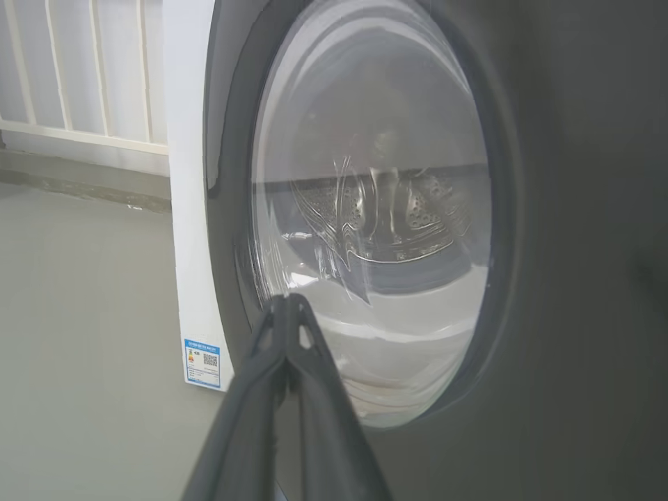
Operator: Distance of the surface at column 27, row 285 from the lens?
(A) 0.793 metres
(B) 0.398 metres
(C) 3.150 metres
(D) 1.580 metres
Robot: (A)
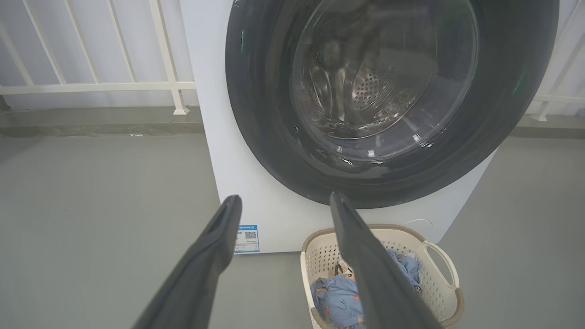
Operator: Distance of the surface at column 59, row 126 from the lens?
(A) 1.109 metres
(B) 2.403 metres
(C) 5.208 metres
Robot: (A)
